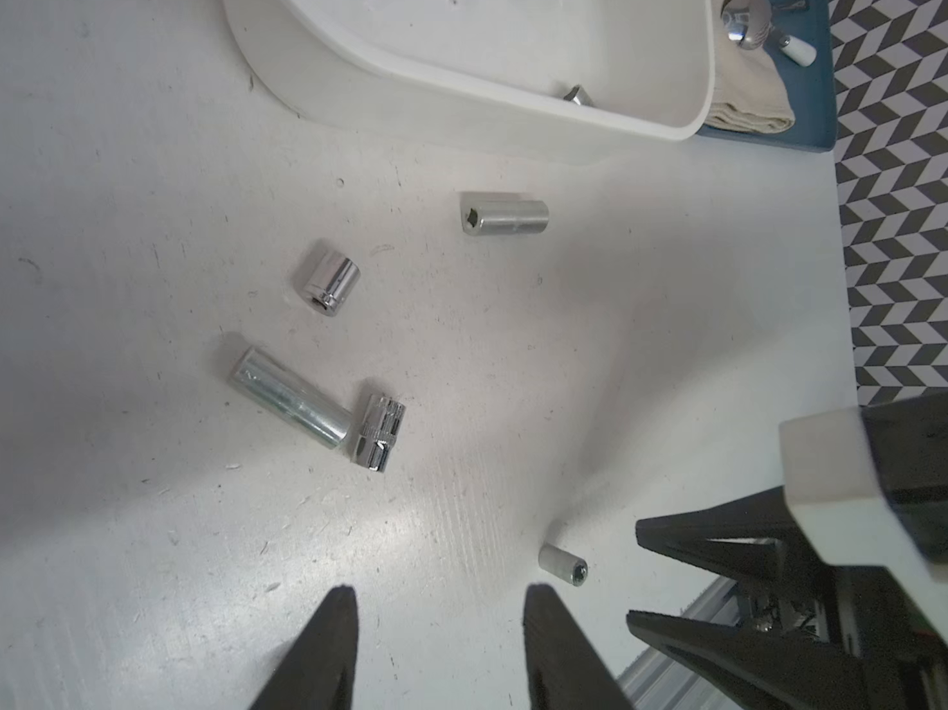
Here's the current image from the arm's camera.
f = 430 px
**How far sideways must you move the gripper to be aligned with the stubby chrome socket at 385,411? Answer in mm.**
Around 11 mm left.

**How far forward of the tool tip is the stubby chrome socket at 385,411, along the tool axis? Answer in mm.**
Estimated 97 mm.

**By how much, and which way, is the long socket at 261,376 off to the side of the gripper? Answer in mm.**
57 mm left, roughly.

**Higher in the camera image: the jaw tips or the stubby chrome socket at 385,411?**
In the camera image, the stubby chrome socket at 385,411 appears higher than the jaw tips.

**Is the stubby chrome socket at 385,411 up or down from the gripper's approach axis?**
The gripper should go down.

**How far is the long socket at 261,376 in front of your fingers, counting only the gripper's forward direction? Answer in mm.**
Estimated 79 mm.

